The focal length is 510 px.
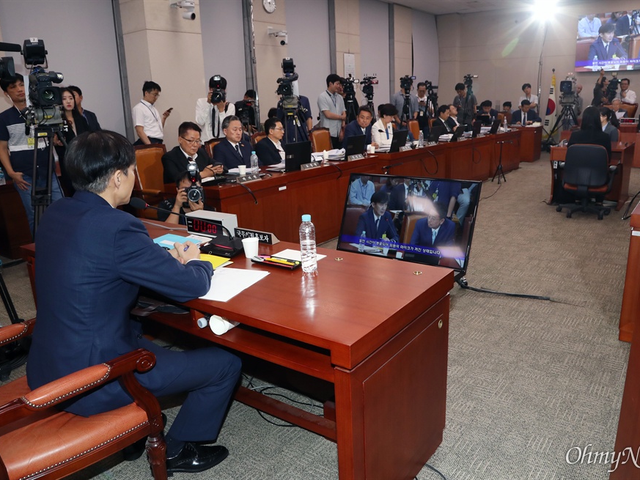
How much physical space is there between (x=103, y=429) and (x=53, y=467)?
0.14m

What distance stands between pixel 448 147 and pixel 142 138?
348cm

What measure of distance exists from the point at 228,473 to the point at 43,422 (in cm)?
68

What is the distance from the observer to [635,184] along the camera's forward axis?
22.2 ft

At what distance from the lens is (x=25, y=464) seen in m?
1.28

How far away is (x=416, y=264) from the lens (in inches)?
71.8

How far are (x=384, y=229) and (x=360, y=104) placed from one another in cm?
790

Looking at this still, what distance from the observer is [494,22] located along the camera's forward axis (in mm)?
12170

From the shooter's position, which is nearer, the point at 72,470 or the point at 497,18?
the point at 72,470

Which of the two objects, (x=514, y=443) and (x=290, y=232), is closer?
(x=514, y=443)

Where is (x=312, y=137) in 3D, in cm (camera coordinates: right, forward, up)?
(-8, 547, 110)

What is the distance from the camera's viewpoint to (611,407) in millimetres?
2106

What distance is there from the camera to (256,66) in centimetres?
744

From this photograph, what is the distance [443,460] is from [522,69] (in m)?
12.1

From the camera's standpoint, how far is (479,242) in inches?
178

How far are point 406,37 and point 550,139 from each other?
3745 millimetres

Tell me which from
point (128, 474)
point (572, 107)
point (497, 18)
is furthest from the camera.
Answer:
point (497, 18)

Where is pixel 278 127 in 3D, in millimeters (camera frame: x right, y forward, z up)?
(-391, 4773, 1050)

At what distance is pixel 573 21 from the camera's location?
11.1 m

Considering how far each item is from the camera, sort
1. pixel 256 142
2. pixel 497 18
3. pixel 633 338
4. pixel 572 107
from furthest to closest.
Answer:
pixel 497 18
pixel 572 107
pixel 256 142
pixel 633 338

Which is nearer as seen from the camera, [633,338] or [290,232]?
[633,338]

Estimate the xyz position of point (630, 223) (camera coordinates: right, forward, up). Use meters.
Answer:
(1.58, 2.58, 0.08)

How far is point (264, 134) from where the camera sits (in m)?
5.49
